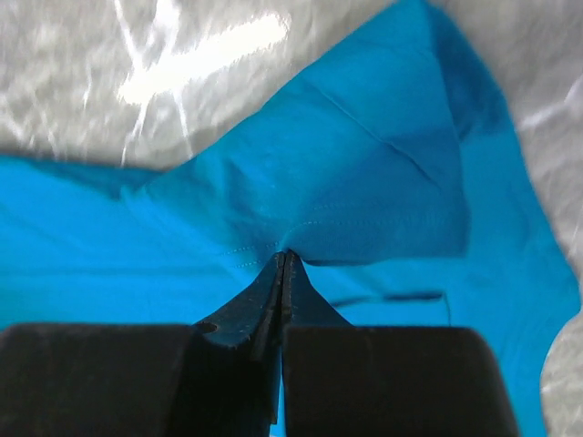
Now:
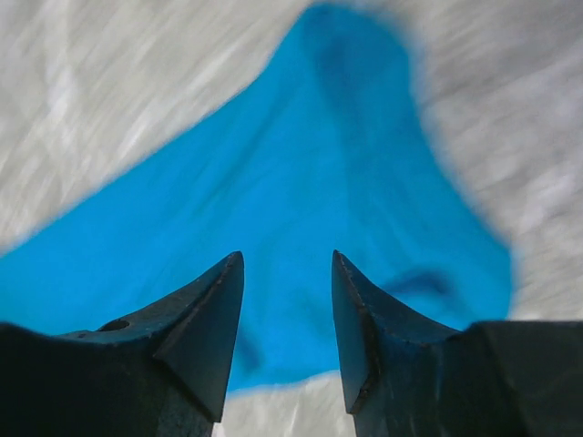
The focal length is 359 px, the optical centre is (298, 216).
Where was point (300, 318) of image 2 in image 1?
hidden
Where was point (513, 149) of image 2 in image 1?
out of view
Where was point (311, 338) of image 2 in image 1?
hidden
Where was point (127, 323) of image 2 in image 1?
on the gripper
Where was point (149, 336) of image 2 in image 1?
on the gripper
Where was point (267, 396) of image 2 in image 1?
hidden
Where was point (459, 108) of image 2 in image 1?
out of view
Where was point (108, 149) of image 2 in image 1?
[205, 104]
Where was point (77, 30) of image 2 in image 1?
out of view
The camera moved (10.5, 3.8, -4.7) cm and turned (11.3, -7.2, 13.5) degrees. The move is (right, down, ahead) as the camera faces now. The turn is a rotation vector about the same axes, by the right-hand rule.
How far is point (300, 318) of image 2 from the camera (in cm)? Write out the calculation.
Match in image 1: hidden, so can't triangulate
Depth ~ 28.5 cm
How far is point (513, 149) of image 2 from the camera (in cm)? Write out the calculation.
Match in image 1: out of view, so can't triangulate
Depth ~ 21.0 cm
